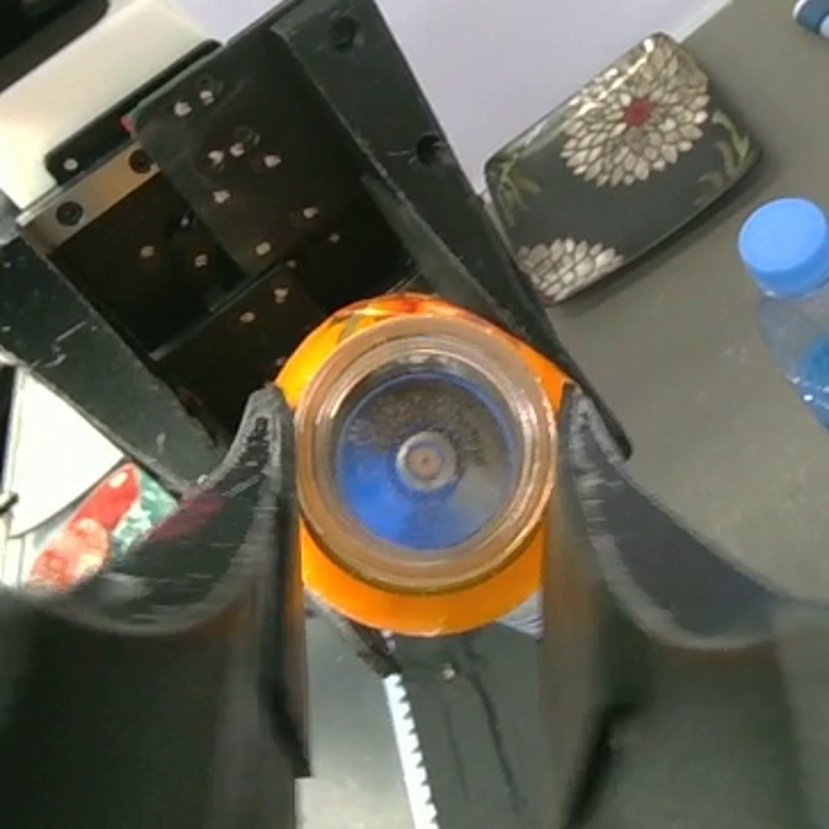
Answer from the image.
Query: Which direction, right or left, would a camera pan that heads away from the blue cap at column 791, row 247?
Result: Left
Query: If a crop mistakenly cut the blue cap at column 791, row 247 out of the photo, which half was kept, right or left?
Result: Left
